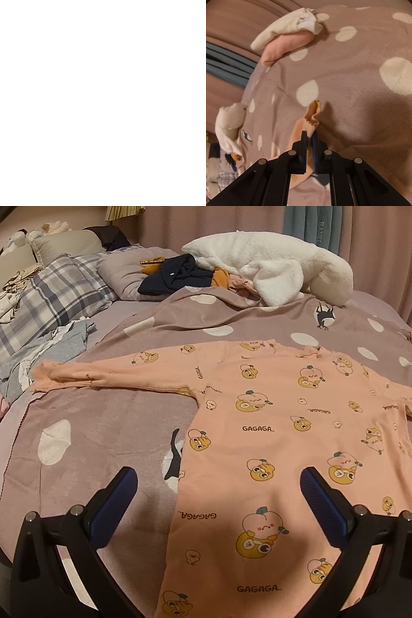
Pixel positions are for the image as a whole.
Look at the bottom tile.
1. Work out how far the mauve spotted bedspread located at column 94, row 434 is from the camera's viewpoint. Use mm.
Roughly 207 mm
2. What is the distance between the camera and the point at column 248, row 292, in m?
Roughly 0.482 m
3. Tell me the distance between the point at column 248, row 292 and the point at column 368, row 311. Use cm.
Roughly 57.6 cm
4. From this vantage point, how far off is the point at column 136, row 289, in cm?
Roughly 58.5 cm
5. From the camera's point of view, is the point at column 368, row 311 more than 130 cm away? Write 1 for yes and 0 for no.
0
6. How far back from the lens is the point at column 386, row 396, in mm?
Roughly 233 mm
